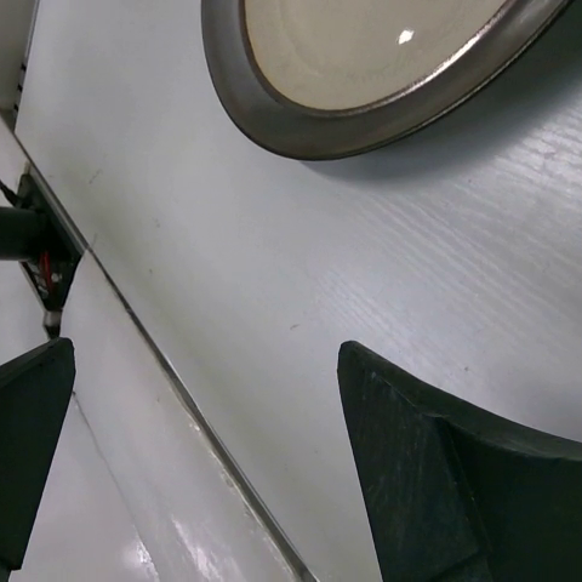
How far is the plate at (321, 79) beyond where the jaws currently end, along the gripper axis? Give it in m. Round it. 0.16m.
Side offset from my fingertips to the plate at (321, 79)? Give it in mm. 57mm to the right.
